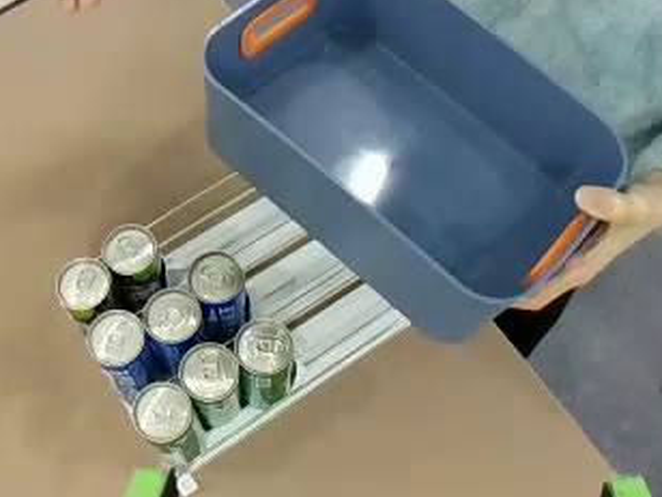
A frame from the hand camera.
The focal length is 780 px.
Taking pixel x=84, y=297 as the reference, how far behind it is pixel x=108, y=190 in depth in mm? Return JSON.
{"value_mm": 189}
Checking: how far is pixel x=310, y=409 from my camera right now in mm? Return JSON.
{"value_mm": 783}
Pixel x=467, y=308 is how far from the camera in mm? Return JSON.
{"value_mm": 525}
How far is pixel x=637, y=310 from where the picture was taken in mm? Return JSON.
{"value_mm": 1849}
In this photo, does pixel x=364, y=115 lie less than 1000 millimeters from the point the shot was taken from? Return JSON.
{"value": true}
